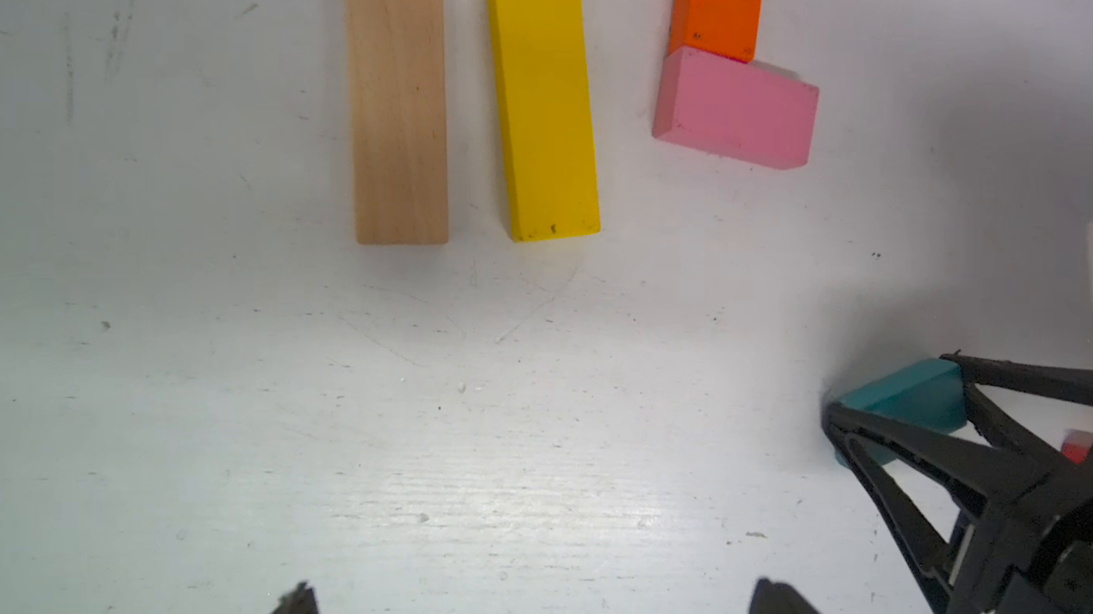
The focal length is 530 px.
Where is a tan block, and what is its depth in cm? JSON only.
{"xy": [400, 84], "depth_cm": 16.6}
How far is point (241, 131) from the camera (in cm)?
16.2
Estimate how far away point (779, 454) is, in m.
0.23
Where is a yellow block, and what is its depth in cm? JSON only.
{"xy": [542, 87], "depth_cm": 17.3}
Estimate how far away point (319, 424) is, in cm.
17.7
